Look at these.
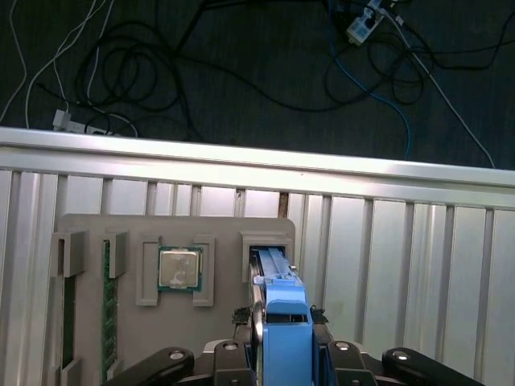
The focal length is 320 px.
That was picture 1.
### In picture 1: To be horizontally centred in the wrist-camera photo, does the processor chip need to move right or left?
right

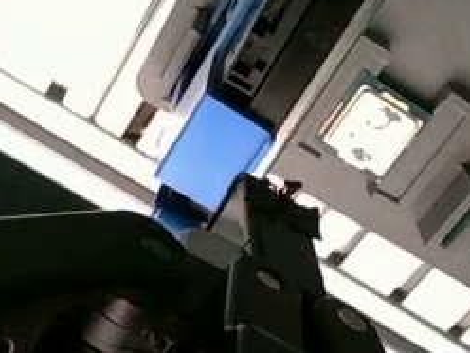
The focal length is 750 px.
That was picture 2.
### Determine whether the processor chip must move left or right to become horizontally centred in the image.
left

